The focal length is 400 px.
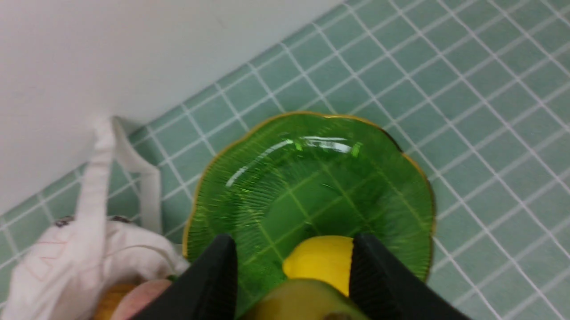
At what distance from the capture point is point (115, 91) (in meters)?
0.408

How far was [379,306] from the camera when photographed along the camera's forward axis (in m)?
0.090

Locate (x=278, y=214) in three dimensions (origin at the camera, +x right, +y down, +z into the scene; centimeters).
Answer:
(-0.8, 5.4, 43.7)

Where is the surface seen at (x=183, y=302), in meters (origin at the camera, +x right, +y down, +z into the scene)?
(-0.021, 0.027, 0.080)

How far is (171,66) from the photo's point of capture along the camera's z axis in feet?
1.399

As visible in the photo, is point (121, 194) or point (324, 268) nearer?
point (324, 268)

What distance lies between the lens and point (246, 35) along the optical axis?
457mm

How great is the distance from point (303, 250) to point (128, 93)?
242mm

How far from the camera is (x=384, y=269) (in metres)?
0.093

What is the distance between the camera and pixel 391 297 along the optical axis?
8.2 centimetres

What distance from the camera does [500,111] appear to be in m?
0.456

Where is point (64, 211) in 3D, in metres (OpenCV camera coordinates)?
(-0.252, 0.053, 0.458)

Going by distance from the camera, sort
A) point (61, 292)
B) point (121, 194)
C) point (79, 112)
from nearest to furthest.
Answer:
1. point (61, 292)
2. point (79, 112)
3. point (121, 194)

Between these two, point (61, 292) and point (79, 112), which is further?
point (79, 112)

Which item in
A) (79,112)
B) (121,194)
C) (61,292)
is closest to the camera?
(61,292)

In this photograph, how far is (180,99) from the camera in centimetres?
48.7

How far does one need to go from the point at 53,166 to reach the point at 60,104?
104 mm

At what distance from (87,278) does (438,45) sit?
1.497 ft

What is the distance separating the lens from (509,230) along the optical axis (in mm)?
417

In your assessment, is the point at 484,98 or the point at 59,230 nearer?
the point at 59,230

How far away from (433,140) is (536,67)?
0.501ft

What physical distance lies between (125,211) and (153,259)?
8.8 cm

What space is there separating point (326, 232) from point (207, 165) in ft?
0.508
